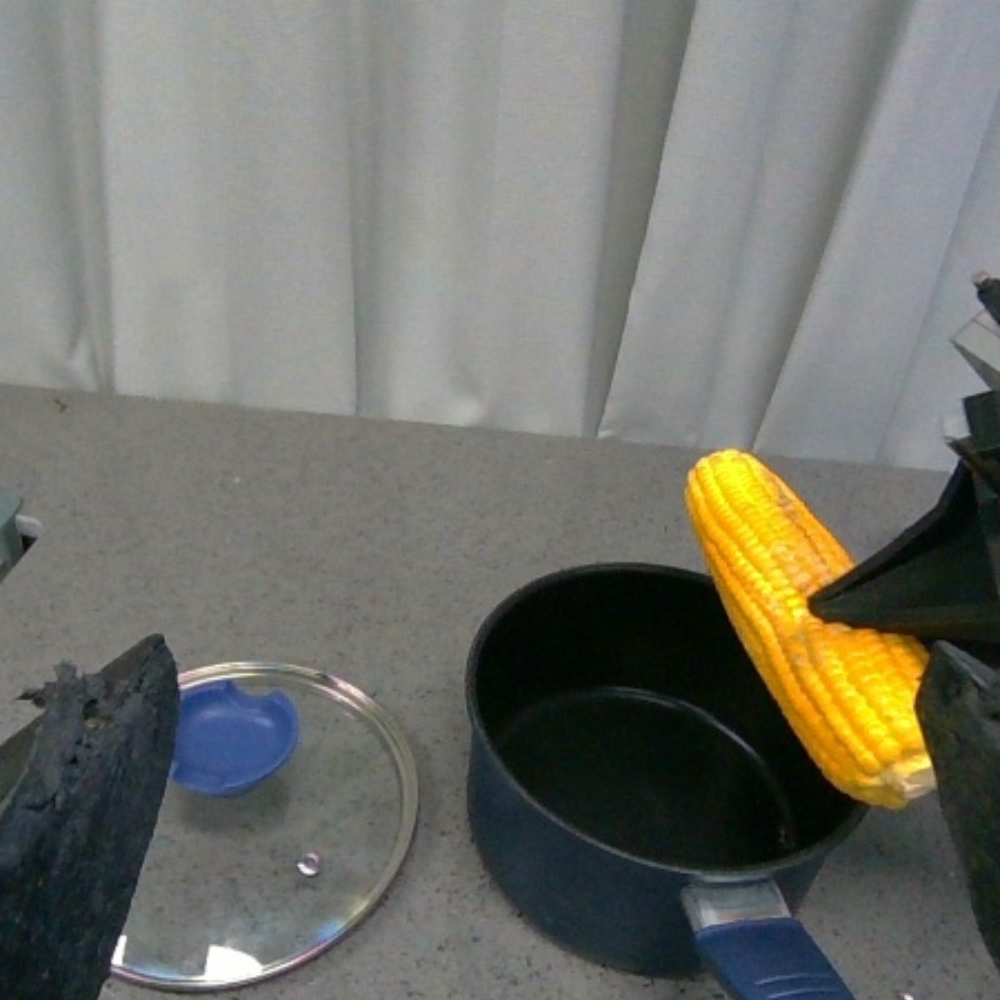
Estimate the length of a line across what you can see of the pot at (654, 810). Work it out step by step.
Real span ≈ 17.6 cm
Edge pixels: (663, 567), (667, 973)
Span in pixels = √((667 - 663)² + (973 - 567)²) = 406 px
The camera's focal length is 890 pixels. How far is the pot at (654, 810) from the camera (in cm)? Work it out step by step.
Distance = focal length × real span / span in pixels = 890 × 17.6 / 406 = 38.6 cm
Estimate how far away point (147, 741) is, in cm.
8.9
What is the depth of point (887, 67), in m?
0.548
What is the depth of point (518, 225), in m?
0.623
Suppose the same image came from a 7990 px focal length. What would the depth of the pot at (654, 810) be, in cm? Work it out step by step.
Distance = focal length × real span / span in pixels = 7990 × 17.6 / 406 = 346.4 cm
